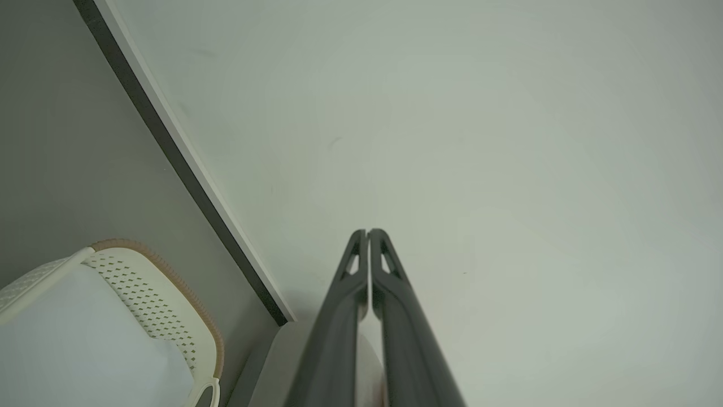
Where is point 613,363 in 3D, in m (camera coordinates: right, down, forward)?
(0.829, 0.492, 0.865)

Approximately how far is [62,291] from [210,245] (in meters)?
0.351

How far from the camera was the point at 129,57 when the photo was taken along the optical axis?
487 millimetres

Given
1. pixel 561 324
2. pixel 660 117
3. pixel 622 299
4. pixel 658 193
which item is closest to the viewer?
pixel 660 117

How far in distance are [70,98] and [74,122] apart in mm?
41

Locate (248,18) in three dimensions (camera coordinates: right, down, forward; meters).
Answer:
(-0.190, -0.328, 0.452)

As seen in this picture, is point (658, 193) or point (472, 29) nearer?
point (472, 29)

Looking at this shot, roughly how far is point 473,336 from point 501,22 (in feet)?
2.712

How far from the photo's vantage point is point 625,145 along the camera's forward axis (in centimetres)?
50.4

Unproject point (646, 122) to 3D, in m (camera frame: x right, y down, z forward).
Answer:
(0.518, -0.166, 0.478)

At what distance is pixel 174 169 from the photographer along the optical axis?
612 mm

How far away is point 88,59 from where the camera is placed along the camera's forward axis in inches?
18.20

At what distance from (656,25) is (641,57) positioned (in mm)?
47

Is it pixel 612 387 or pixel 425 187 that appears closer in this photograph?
pixel 425 187

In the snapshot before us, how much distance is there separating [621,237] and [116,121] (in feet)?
3.564

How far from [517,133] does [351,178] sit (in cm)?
33.5

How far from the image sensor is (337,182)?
60.7 cm

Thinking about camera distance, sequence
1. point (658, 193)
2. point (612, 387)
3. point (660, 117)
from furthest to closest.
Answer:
1. point (612, 387)
2. point (658, 193)
3. point (660, 117)

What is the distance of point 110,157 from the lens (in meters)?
0.483

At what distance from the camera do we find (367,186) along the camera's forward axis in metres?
0.607

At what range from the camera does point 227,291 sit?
0.716 meters

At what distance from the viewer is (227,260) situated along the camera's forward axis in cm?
73.2

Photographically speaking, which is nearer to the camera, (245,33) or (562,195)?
(245,33)
